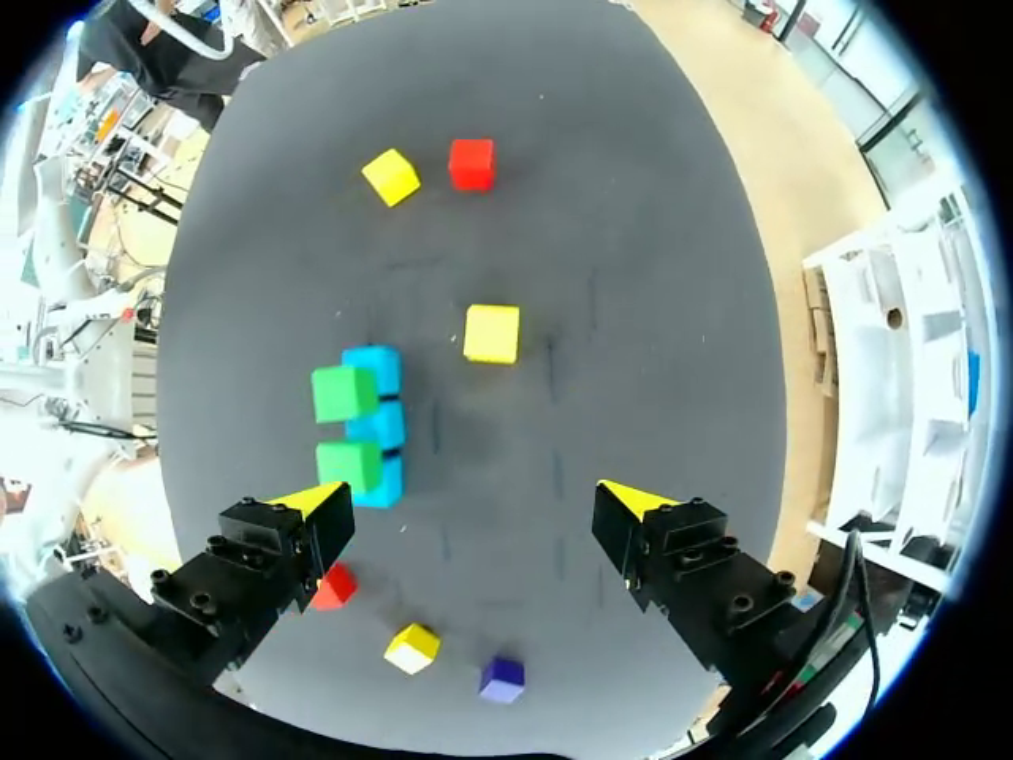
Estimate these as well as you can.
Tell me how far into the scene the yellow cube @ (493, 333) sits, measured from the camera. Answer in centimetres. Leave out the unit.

20.2

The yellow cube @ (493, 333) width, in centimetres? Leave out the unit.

3.4

